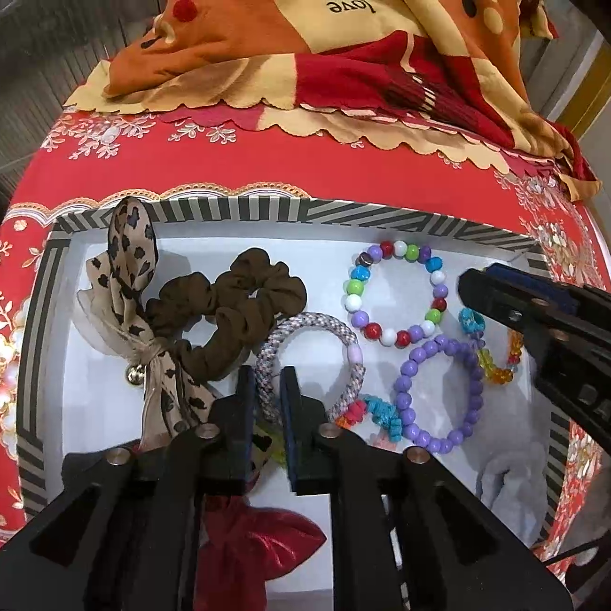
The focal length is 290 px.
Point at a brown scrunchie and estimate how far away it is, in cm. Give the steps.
Pixel: (245, 319)
Opposite edges: (199, 272), (257, 342)
Span in pixels = sqrt((257 - 199)^2 + (342 - 272)^2) = 91 px
Real span: about 4.5 cm
Distance = focal length * real span / span in pixels = 290 * 4.5 / 91 = 14.3 cm
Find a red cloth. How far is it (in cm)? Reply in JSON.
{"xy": [253, 546], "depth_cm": 10.2}
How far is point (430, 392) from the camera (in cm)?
14.1
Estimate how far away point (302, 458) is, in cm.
7.3
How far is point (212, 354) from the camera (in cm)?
12.8
